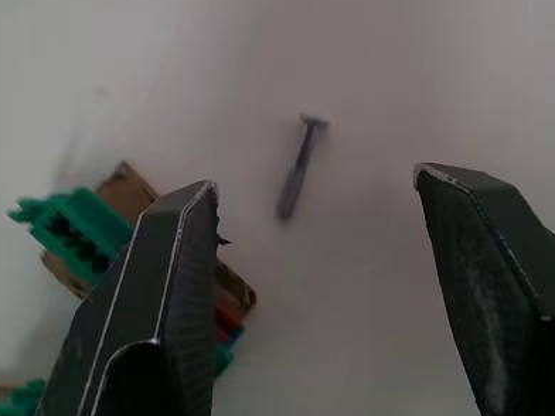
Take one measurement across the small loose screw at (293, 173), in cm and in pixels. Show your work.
Actual span ≈ 2.0 cm
Edges: (276, 216), (316, 117)
Apparent span = √((316 - 276)² + (216 - 117)²) = 107 px
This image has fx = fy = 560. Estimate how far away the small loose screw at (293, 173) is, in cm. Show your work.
Distance = focal length · actual span / apparent span = 560 · 2.0 / 107 = 10.5 cm
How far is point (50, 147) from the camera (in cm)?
11.4
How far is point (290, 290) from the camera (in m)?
0.102
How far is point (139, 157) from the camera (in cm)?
11.1
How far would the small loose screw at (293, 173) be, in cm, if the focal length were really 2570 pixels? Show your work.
Distance = focal length · actual span / apparent span = 2570 · 2.0 / 107 = 48.0 cm
